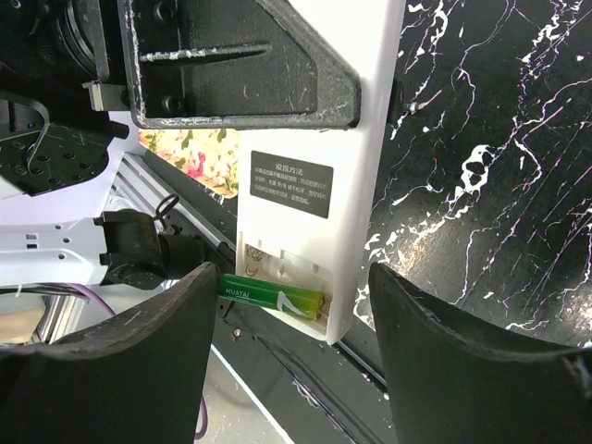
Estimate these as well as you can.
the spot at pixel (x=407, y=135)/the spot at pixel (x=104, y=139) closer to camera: the spot at pixel (x=104, y=139)
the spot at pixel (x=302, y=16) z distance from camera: 10.4cm
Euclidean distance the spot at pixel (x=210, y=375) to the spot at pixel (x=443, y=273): 34.2cm
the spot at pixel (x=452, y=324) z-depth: 8.4cm
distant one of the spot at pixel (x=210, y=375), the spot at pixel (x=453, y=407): the spot at pixel (x=210, y=375)
